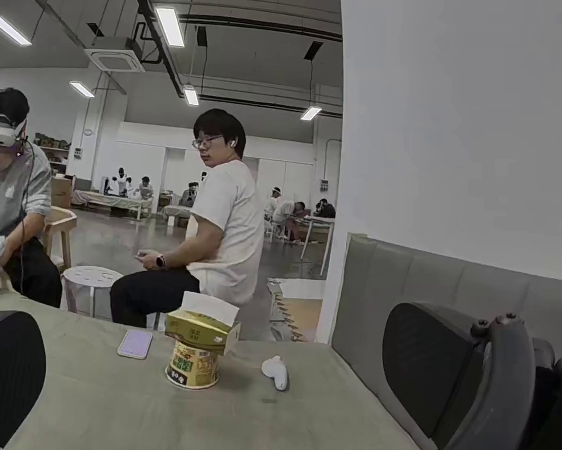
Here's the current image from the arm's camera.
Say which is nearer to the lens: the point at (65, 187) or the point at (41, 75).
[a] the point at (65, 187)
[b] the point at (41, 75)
a
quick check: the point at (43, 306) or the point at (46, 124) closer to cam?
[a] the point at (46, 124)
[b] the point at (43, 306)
b
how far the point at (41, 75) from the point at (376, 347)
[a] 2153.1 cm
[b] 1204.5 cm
b
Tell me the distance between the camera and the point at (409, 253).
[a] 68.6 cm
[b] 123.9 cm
a
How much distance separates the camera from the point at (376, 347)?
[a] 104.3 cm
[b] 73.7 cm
b
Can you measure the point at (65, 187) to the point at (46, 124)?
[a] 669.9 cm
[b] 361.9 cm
b
